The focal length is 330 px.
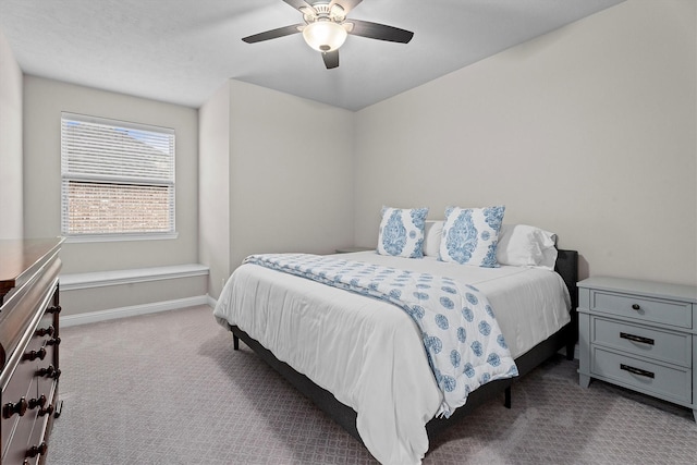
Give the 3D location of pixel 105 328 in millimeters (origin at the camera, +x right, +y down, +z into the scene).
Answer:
(-2410, 949, 3312)

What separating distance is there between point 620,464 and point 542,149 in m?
2.21

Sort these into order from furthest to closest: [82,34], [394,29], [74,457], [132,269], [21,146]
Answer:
[132,269]
[21,146]
[82,34]
[394,29]
[74,457]

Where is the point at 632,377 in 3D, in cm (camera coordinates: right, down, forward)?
(169, 86, 200)

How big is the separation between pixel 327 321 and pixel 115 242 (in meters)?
3.58

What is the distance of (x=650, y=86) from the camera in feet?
7.43

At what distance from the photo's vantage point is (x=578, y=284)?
7.26ft

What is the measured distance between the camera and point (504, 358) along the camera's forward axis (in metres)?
1.62

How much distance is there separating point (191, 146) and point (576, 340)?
477cm

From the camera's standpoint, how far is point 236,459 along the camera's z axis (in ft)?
5.05

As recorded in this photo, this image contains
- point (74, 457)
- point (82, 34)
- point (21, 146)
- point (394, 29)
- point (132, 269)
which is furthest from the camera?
point (132, 269)

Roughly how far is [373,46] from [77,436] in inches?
132

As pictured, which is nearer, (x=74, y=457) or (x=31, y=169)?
(x=74, y=457)

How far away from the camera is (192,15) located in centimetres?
245

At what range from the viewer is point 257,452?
1.58 meters

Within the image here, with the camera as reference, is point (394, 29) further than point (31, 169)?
No

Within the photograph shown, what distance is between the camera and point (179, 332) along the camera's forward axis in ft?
10.5

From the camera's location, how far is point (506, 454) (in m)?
1.55

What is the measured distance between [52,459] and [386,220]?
2.78m

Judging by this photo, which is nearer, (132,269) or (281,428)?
(281,428)

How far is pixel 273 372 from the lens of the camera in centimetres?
239

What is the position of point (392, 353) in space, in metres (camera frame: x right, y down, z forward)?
(0.18, 0.48, 1.33)

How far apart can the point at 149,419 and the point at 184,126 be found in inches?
146
